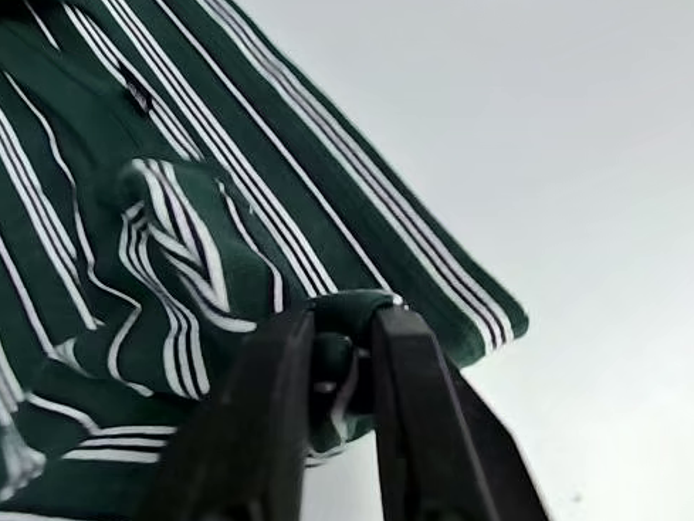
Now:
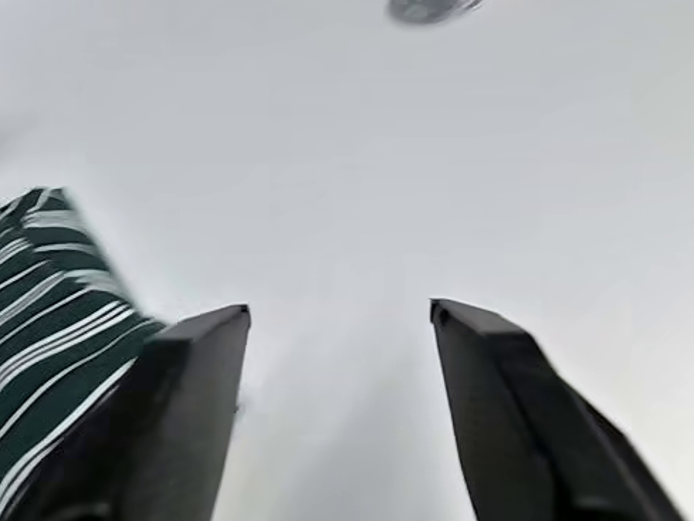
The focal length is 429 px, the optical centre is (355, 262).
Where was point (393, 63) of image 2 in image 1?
[445, 7]
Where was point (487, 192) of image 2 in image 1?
[536, 205]
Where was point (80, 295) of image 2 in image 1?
moved
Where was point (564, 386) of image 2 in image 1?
on the gripper
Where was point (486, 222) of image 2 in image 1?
[529, 242]
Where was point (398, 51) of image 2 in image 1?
out of view
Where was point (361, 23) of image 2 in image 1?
out of view
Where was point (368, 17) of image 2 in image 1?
out of view
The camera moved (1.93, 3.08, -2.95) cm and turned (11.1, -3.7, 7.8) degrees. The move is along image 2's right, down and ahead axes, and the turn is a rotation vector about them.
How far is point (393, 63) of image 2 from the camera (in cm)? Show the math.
Same point in image 1: (445, 7)
Lens distortion: small
Without the rotation = (445, 7) rotated by (-11.1, 3.7, -7.8) degrees = (437, 96)
Disparity in x = 437 - 393 = 44 px
Pixels from centre = 437 - 355 = 82 px
Depth = (focal length * move right - pixels from centre * move ahead) / disparity = (429 * 1.93 - 82 * (-2.95)) / 44 = (827.97 - (-241.9)) / 44 = 1069.87 / 44 = 24.3 cm
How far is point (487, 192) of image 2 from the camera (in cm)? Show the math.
Same point in image 1: (536, 205)
Lens distortion: small
Without the rotation = (536, 205) rotated by (-11.1, 3.7, -7.8) degrees = (563, 261)
Disparity in x = 563 - 487 = 76 px
Pixels from centre = 563 - 355 = 208 px
Depth = (focal length * move right - pixels from centre * move ahead) / disparity = (429 * 1.93 - 208 * (-2.95)) / 76 = (827.97 - (-613.6)) / 76 = 1441.57 / 76 = 19.0 cm
